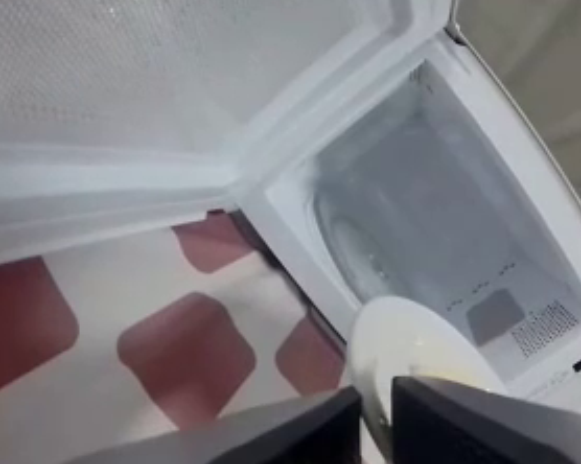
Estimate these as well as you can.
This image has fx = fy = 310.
Quick one: point (166,352) or point (276,149), which is farther out from the camera?
Point (276,149).
How far are point (433,168) and point (182,195) from each other, in cm?
37.8 cm.
Give the depth of point (295,433) relative to the camera. (in cm)
7.3 cm.
I'd like the distance from the camera to point (274,274). (in cm)
29.2 cm.
